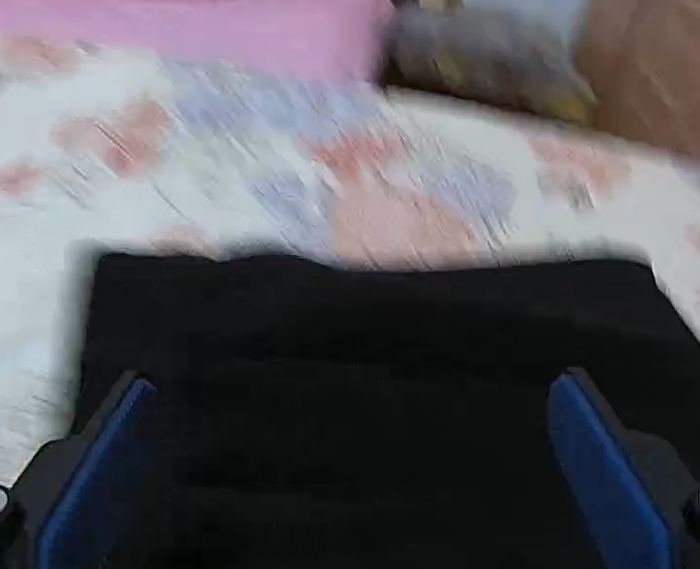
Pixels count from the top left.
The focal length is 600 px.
Prompt: how far apart the spot at [106, 99] and the spot at [452, 15]
Use centimetres.
Response: 126.4

Prompt: Please tell me the depth of the spot at [649, 144] as seen from the camera. Use centimetres.
Response: 117.6

Prompt: Give the depth of the spot at [452, 15] relative to the camera. Use centimetres.
Response: 149.2

Prompt: How far into the scene is the spot at [106, 99], counting from the camera? Use centimetres.
Response: 47.8

Prompt: Tell me which of the spot at [489, 286] and the spot at [510, 139] is more distant from the lens.
Response: spot at [510, 139]

Prompt: Which is nearer to us in this shot, the spot at [497, 383] or the spot at [639, 28]?
Response: spot at [497, 383]

Prompt: What is the true 3D distance from the spot at [639, 28] to the spot at [649, 144]? Use centimetres.
Response: 32.2

